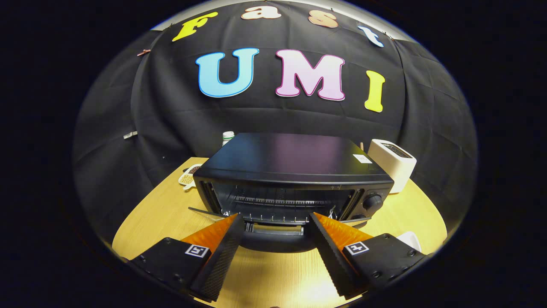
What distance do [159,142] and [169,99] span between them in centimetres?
28.5

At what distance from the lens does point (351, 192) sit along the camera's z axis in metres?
0.202

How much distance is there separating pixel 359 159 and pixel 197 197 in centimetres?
43.5

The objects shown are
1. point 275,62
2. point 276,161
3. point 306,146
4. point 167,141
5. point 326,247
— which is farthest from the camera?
point 167,141

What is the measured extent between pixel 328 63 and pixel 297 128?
1.483ft

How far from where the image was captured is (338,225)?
10.6 centimetres

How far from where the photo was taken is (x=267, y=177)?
17.6 centimetres

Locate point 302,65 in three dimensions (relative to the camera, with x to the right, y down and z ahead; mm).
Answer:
(122, -528, 525)

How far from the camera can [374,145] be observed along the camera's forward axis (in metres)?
0.456

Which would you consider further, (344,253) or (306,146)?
(306,146)

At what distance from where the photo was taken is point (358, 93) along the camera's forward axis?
600 mm

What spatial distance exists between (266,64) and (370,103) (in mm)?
624

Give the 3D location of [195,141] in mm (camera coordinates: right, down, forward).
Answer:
(-445, -113, 660)

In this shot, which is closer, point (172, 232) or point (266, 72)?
point (172, 232)

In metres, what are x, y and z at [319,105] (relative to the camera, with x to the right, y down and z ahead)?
(0.211, -0.311, 0.632)

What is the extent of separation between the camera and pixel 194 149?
68.3cm

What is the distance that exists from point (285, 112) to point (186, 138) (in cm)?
55.3

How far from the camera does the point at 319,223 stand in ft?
0.380

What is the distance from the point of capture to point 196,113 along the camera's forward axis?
1.957ft

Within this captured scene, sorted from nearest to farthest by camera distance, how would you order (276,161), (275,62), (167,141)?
(276,161) < (275,62) < (167,141)

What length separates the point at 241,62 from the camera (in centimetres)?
49.7

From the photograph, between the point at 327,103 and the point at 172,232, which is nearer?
the point at 172,232
